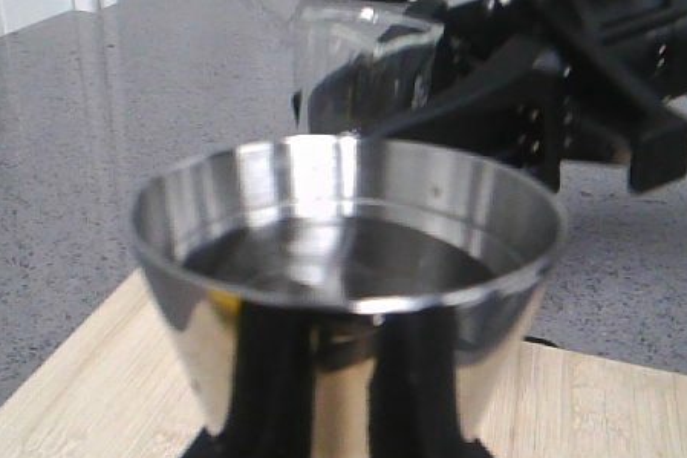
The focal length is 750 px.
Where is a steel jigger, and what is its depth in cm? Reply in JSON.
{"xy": [345, 282], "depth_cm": 10.1}
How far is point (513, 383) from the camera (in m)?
0.300
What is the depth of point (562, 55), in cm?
25.8
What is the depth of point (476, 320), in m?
0.066
